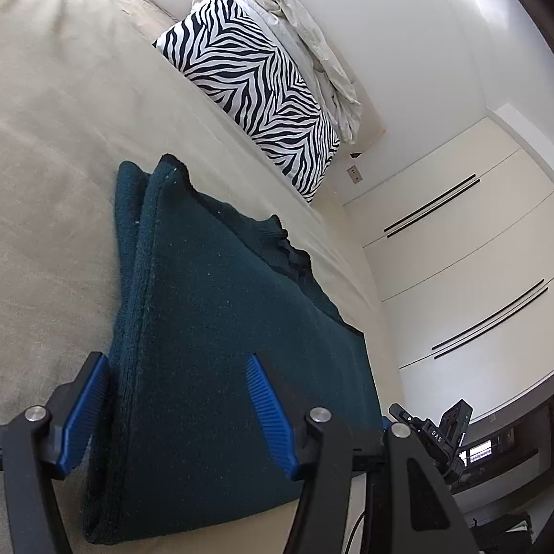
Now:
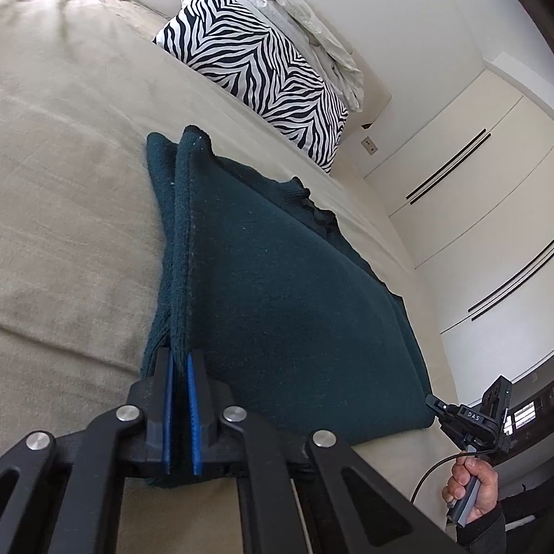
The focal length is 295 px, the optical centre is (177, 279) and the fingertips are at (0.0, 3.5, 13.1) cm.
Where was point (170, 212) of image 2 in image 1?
[131, 259]
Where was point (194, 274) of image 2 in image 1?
[149, 330]
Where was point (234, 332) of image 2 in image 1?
[188, 391]
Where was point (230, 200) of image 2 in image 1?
[200, 240]
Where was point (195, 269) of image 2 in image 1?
[150, 324]
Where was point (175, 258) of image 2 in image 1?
[129, 313]
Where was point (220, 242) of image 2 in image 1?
[181, 291]
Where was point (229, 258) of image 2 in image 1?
[189, 310]
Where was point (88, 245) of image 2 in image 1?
[34, 309]
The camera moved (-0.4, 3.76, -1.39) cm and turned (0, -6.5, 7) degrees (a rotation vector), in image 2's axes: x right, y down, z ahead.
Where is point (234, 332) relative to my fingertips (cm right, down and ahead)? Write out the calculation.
In image 1: (188, 391)
Lens distortion: too large to triangulate
Depth: about 16.6 cm
Right of the camera = (x - centre x) * depth / focal length = (234 - 177) * 16.6 / 295 = 3.2 cm
Down from the camera = (y - centre y) * depth / focal length = (332 - 279) * 16.6 / 295 = 3.0 cm
From the fingertips = (right, down, depth) - fingertips = (3.2, 3.0, 16.6) - (0.0, 3.5, 13.1) = (3.2, -0.5, 3.5) cm
Between the fingers? no
